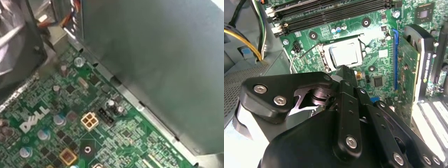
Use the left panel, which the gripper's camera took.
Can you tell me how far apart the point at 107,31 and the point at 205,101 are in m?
0.078

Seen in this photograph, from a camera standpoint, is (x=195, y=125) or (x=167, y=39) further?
(x=195, y=125)

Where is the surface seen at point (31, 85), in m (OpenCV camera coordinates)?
(-0.066, 0.001, 0.245)

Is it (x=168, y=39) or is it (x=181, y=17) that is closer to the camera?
(x=181, y=17)

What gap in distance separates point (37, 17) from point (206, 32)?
135mm

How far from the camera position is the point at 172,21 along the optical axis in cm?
13.9

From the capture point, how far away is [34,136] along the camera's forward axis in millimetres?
233

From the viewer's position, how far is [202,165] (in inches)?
9.65

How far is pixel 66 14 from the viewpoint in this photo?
219 mm

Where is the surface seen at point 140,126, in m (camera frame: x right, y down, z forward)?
(0.022, 0.034, 0.242)

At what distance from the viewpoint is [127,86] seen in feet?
0.828

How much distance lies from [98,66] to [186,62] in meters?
0.116

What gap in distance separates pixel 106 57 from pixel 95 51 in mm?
14

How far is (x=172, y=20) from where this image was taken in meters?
0.138

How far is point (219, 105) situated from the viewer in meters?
0.158

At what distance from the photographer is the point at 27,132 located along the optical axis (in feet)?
0.768

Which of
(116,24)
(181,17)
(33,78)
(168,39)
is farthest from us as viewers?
(33,78)

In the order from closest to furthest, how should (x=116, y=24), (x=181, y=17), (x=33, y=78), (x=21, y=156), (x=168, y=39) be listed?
(x=181, y=17) < (x=168, y=39) < (x=116, y=24) < (x=21, y=156) < (x=33, y=78)

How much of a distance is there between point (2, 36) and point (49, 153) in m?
0.103

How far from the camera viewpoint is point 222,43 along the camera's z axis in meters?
0.123

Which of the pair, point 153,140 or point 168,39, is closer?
point 168,39

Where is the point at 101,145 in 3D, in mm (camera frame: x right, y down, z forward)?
(-8, 48, 235)

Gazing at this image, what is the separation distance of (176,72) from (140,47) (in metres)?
0.027
